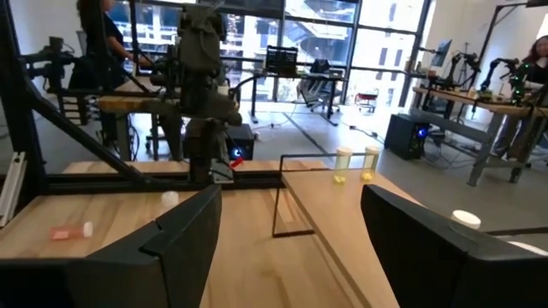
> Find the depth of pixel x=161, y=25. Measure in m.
3.580 metres
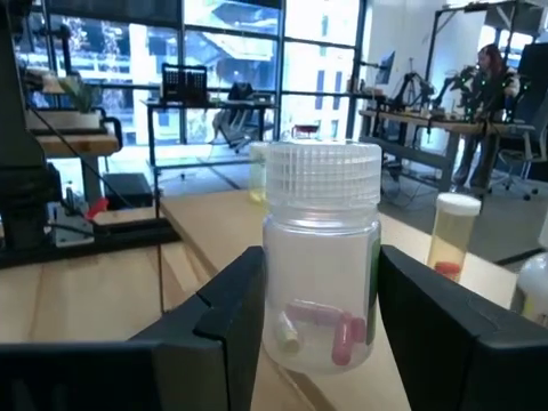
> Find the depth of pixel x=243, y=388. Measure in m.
0.071 metres
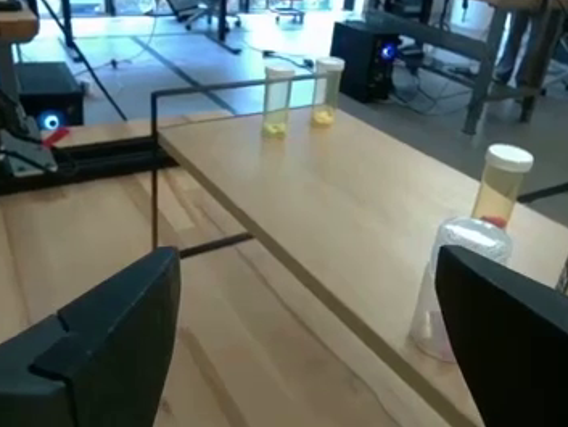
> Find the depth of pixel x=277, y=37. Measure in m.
4.602 metres
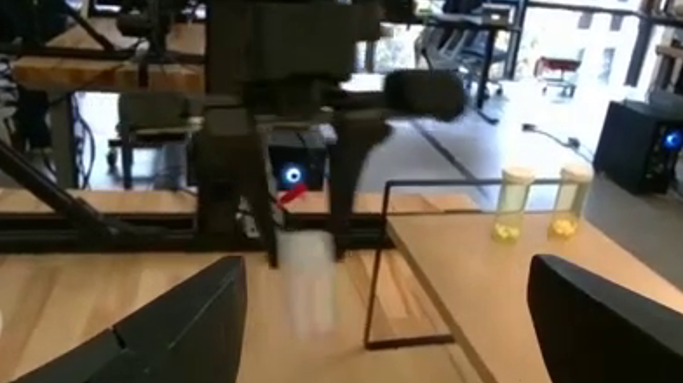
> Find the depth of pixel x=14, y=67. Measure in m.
1.505 metres
